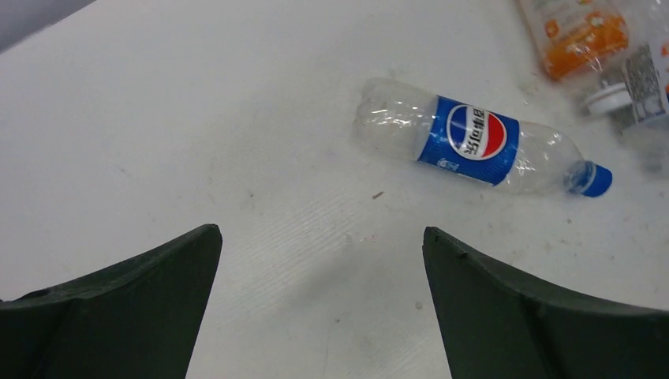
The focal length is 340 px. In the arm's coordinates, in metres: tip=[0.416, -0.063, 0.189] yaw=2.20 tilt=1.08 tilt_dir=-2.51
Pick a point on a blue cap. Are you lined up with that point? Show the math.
Blue cap: pixel (591, 178)
Spot straight below the gripper: (331, 247)
Error right in the picture: about 0.235 m
Error up in the picture: about 0.061 m
Picture right, in the arm's axes = (cos(yaw), sin(yaw)) = (cos(2.20), sin(2.20)) = (-0.589, 0.808)
Picture up, in the arm's axes = (-sin(yaw), cos(yaw)) = (-0.808, -0.589)
Move = error right * picture right + error up * picture up = 0.235 * (-0.589, 0.808) + 0.061 * (-0.808, -0.589) = (-0.188, 0.154) m
New position = tip + move = (0.416, -0.063) + (-0.188, 0.154) = (0.228, 0.091) m
Length of the move = sqrt((-0.188)^2 + 0.154^2) = 0.243 m
Lined up (within 0.02 m)? 0.243 >= 0.02, so no
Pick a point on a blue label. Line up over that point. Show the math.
Blue label: pixel (470, 149)
Spot straight below the gripper: (331, 247)
Error right in the picture: about 0.119 m
Error up in the picture: about 0.080 m
Picture right, in the arm's axes = (cos(yaw), sin(yaw)) = (cos(2.20), sin(2.20)) = (-0.589, 0.808)
Picture up, in the arm's axes = (-sin(yaw), cos(yaw)) = (-0.808, -0.589)
Move = error right * picture right + error up * picture up = 0.119 * (-0.589, 0.808) + 0.080 * (-0.808, -0.589) = (-0.135, 0.049) m
New position = tip + move = (0.416, -0.063) + (-0.135, 0.049) = (0.281, -0.014) m
Length of the move = sqrt((-0.135)^2 + 0.049^2) = 0.144 m
Lined up already (within 0.02 m)? 0.144 >= 0.02, so no
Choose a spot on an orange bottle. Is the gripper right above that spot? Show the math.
Orange bottle: pixel (577, 27)
Spot straight below the gripper: (331, 247)
Error right in the picture: about 0.219 m
Error up in the picture: about 0.193 m
Picture right, in the arm's axes = (cos(yaw), sin(yaw)) = (cos(2.20), sin(2.20)) = (-0.589, 0.808)
Picture up, in the arm's axes = (-sin(yaw), cos(yaw)) = (-0.808, -0.589)
Move = error right * picture right + error up * picture up = 0.219 * (-0.589, 0.808) + 0.193 * (-0.808, -0.589) = (-0.285, 0.063) m
New position = tip + move = (0.416, -0.063) + (-0.285, 0.063) = (0.131, 0.000) m
Length of the move = sqrt((-0.285)^2 + 0.063^2) = 0.292 m
Lined up (within 0.02 m)? 0.292 >= 0.02, so no
